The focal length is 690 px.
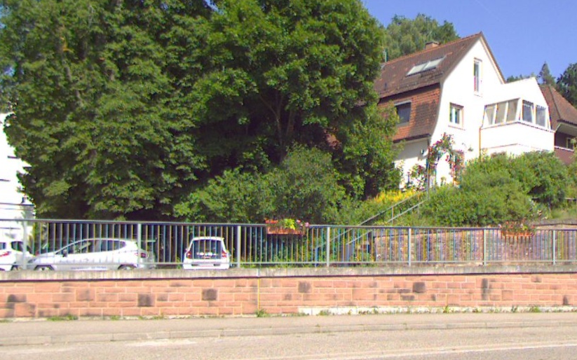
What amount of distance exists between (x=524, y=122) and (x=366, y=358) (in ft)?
96.9

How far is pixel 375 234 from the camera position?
2487 centimetres

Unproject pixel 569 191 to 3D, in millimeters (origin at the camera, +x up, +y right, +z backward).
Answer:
(-447, 12086, -28916)

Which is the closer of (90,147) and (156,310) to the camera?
(156,310)

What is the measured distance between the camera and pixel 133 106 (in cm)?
2850

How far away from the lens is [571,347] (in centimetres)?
1110

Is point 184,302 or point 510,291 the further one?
point 510,291

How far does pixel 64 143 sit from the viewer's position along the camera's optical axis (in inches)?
1243

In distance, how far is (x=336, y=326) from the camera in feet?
45.1

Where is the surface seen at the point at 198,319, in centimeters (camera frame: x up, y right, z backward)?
(-268, -179, -1381)

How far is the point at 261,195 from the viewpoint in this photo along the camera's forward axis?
26160 mm

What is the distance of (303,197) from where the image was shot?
88.3 feet

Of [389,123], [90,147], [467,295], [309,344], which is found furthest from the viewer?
[389,123]

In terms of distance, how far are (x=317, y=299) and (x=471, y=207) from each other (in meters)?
11.2

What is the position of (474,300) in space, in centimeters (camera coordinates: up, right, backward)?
(-311, 505, -1813)

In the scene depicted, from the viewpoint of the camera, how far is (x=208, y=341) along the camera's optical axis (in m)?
11.5

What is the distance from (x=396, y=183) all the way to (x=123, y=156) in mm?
14859

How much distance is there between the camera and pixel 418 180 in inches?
1197

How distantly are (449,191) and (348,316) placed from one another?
13108 mm

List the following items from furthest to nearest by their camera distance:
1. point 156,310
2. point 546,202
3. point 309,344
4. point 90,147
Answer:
point 90,147 > point 546,202 > point 156,310 > point 309,344

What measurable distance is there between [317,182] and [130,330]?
13.9m

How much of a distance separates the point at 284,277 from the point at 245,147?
14.6 m

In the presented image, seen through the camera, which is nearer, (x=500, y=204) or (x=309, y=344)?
(x=309, y=344)
